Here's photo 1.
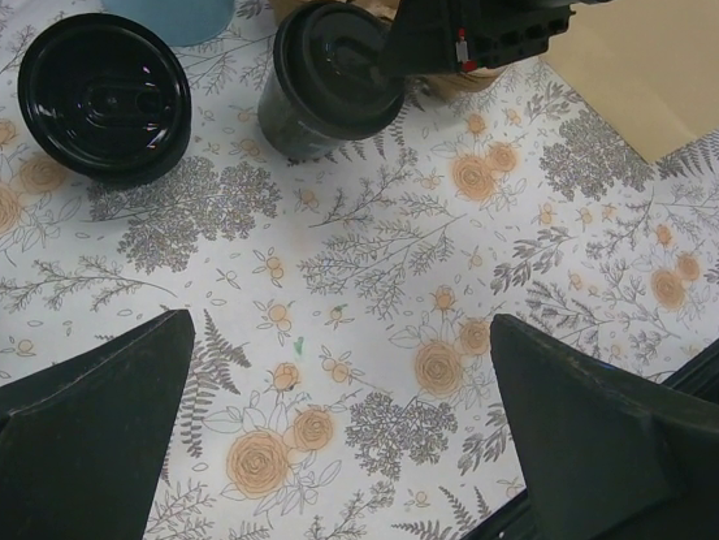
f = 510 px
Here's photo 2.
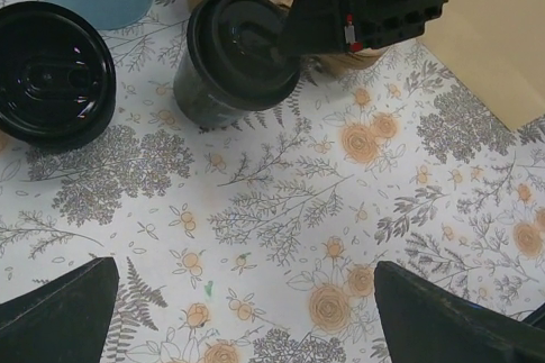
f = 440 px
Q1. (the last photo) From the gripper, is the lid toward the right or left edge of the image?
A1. left

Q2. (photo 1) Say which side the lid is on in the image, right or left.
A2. left

